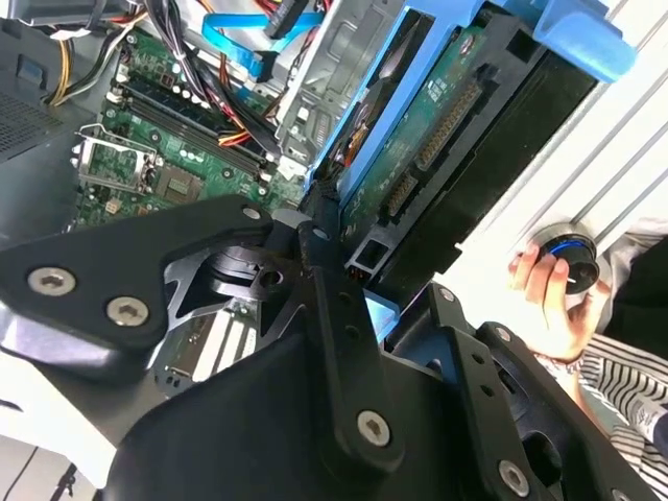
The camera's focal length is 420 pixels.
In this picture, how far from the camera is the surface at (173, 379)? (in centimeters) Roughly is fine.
40 centimeters
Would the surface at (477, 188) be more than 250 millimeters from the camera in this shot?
No
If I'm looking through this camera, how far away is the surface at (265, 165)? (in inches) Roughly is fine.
16 inches
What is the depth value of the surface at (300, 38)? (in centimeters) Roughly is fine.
36 centimeters
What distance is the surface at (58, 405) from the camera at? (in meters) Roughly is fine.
0.06 meters
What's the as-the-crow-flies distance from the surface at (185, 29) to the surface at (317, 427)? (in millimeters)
389 millimeters
